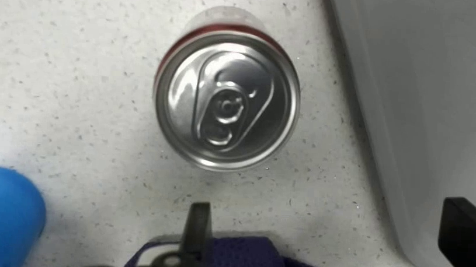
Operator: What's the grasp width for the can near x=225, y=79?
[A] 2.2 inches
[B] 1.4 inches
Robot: A
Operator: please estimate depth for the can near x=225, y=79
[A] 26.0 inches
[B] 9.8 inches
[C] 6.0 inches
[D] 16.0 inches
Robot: C
